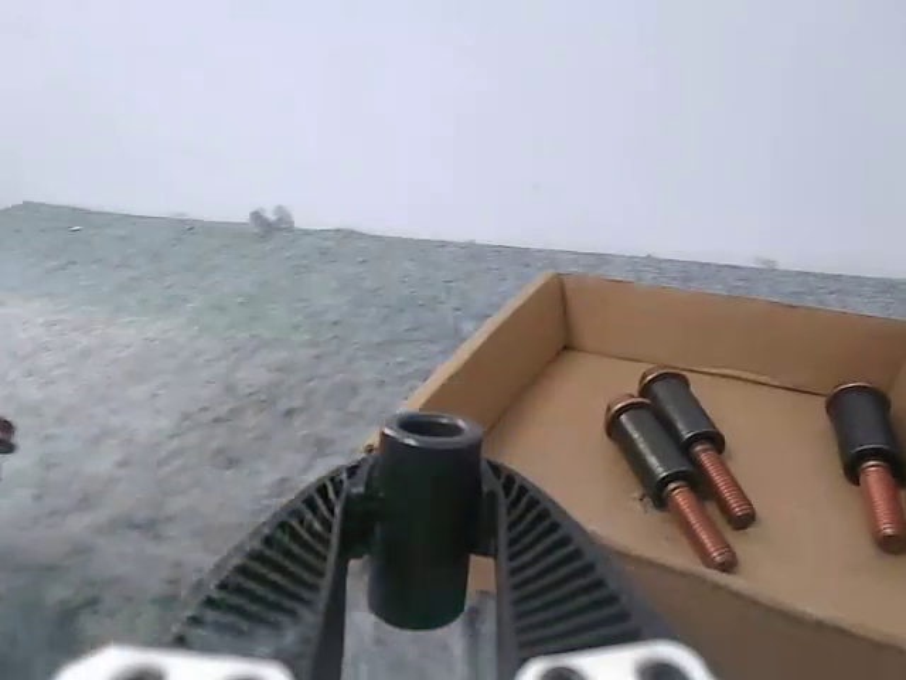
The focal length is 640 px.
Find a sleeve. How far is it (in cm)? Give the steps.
Position in the image: (423, 537)
Opposite edges: (373, 518), (481, 523)
Size in pixels = sqrt((481 - 373)^2 + (523 - 518)^2) = 108 px
Physical size ≈ 1.9 cm
Depth = focal length * physical size / size in pixels = 640 * 1.9 / 108 = 11.3 cm
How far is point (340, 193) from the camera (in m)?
0.502
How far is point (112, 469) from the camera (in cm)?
26.9
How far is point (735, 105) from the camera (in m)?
0.362
